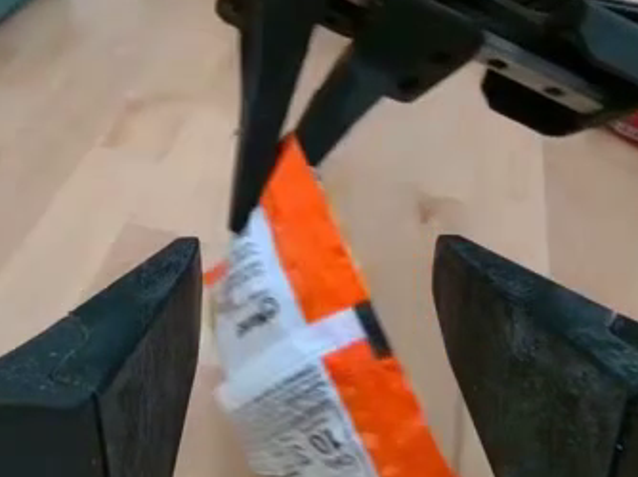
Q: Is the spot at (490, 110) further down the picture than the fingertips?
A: no
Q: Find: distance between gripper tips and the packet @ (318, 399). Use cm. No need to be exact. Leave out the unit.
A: 5
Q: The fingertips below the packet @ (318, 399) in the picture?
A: no
